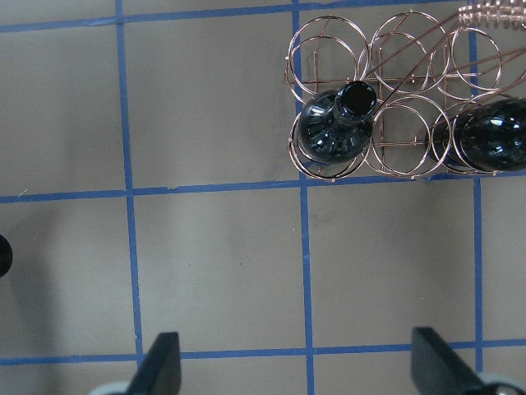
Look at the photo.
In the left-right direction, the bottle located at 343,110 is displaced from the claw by 1.7 in to the right.
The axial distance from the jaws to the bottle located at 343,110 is 4.8 in.
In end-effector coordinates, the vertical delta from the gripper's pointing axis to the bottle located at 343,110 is 4.3 in up.
